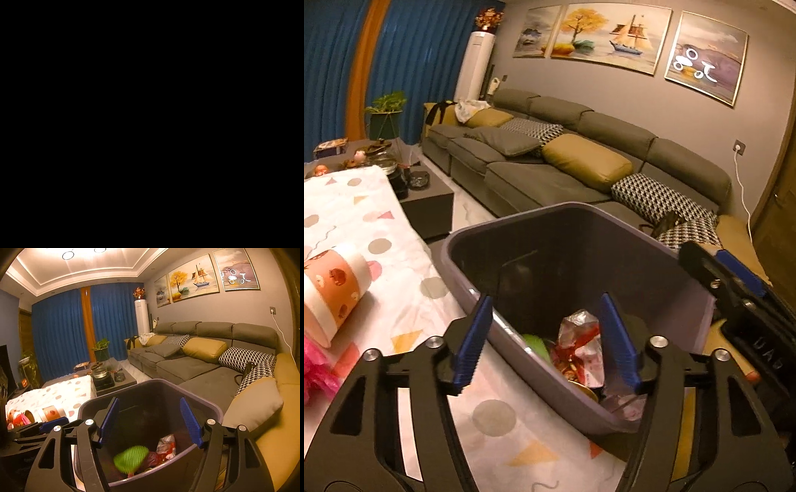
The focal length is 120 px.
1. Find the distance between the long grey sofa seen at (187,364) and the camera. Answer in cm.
129.2
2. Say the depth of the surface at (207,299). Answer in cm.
145.2
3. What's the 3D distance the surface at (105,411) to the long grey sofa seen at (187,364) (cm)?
129.9
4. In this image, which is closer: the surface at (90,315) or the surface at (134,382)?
surface at (134,382)
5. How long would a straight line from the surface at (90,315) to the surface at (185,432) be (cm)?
336.1
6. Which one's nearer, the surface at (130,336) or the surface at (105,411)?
surface at (105,411)
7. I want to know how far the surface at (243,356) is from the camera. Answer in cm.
85.5
